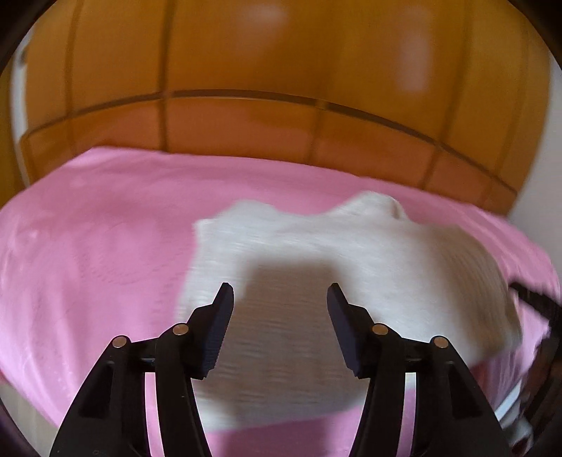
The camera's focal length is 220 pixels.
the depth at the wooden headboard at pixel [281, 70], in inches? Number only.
13.7
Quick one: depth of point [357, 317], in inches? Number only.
3.4
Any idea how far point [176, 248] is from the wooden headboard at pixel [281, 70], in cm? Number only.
39.0
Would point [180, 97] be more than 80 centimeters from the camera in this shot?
No
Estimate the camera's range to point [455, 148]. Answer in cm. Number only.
44.6
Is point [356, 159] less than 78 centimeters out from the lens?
Yes
